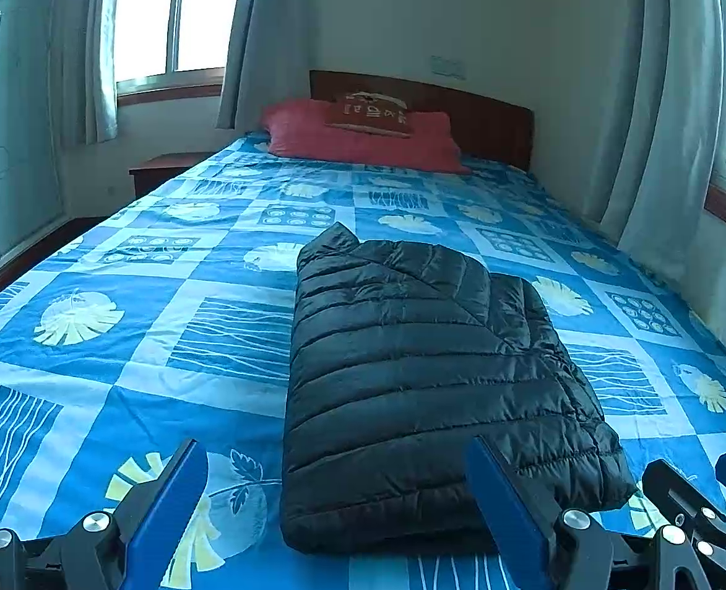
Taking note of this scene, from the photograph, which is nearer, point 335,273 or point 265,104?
point 335,273

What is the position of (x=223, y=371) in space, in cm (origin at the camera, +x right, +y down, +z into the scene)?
(-14.1, 7.6, 36.3)

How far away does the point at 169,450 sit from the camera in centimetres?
26.7

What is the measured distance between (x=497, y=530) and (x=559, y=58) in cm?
204.9

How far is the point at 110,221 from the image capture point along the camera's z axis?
0.680 m

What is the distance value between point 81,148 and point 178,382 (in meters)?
2.312

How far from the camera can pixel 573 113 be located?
1.341 meters

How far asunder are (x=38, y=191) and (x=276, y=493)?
2.512 metres

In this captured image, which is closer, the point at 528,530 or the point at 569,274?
the point at 528,530

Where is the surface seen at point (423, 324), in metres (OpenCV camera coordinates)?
(0.053, 0.025, 0.327)

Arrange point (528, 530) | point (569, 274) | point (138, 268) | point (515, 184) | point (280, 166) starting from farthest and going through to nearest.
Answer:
1. point (515, 184)
2. point (280, 166)
3. point (569, 274)
4. point (138, 268)
5. point (528, 530)

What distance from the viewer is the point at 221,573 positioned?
0.189 meters

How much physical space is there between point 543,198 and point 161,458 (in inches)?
61.01

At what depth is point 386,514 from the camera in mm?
207

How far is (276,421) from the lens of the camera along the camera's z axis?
32.2cm

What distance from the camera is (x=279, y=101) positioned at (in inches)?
65.45

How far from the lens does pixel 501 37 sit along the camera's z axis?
156.7 centimetres

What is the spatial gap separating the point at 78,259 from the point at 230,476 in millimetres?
514

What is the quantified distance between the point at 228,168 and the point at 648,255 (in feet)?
4.115

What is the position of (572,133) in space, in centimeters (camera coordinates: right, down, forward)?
(90.4, -72.2, 136.2)

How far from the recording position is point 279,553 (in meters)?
0.212

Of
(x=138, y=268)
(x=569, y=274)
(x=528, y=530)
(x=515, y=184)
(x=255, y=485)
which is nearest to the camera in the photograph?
(x=528, y=530)

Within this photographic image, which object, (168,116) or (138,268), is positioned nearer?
(138,268)
